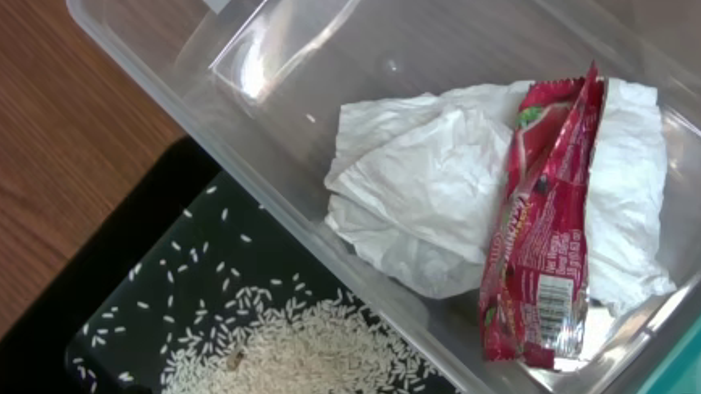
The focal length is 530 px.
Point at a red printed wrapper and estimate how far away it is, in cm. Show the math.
Position in the image: (532, 307)
Opposite edges: (527, 364), (552, 83)
Apparent size = √((552 − 527)² + (364 − 83)²) = 282 px
Physical size ≈ 12.9 cm
Depth = focal length × physical size ÷ apparent size = 530 × 12.9 ÷ 282 = 24.2 cm
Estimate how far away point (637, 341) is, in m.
0.275
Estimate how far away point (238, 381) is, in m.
0.302
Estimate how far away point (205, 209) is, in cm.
31.3
